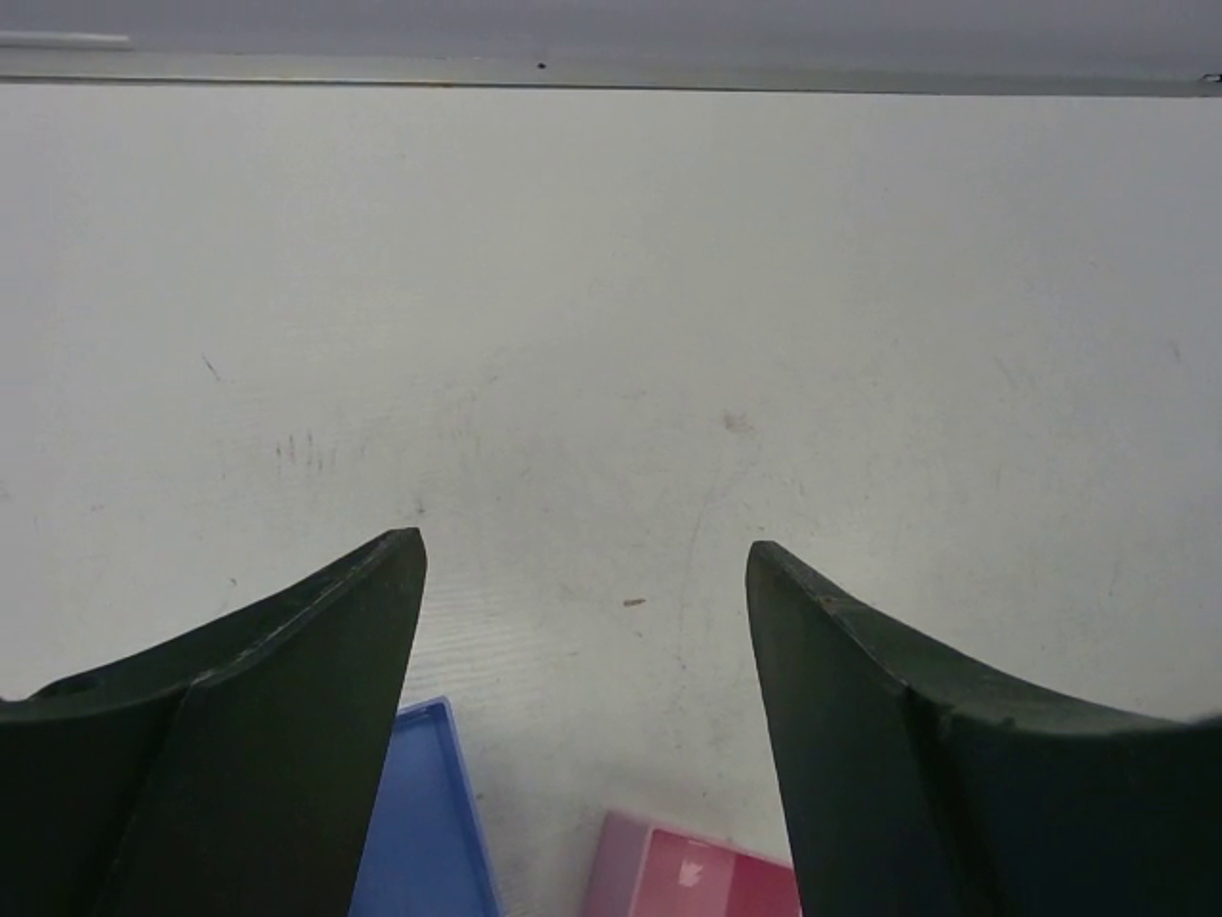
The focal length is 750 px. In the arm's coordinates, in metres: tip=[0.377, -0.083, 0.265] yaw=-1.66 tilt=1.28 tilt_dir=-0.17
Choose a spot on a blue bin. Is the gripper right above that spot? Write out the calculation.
Blue bin: at (426, 868)
Spot straight below the gripper: (480, 684)
Error right in the image ≈ -0.019 m
Error up in the image ≈ -0.082 m
Image right, in the arm's axes = (cos(yaw), sin(yaw)) = (cos(-1.66), sin(-1.66)) = (-0.089, -0.996)
Image up, in the arm's axes = (-sin(yaw), cos(yaw)) = (0.996, -0.089)
Move = error right * image right + error up * image up = -0.019 * (-0.089, -0.996) + (-0.082) * (0.996, -0.089) = (-0.080, 0.026) m
New position = tip + move = (0.377, -0.083) + (-0.080, 0.026) = (0.297, -0.057) m
Distance to move = sqrt((-0.080)^2 + 0.026^2) = 0.084 m
Lined up (within 0.02 m)? 0.084 >= 0.02, so no
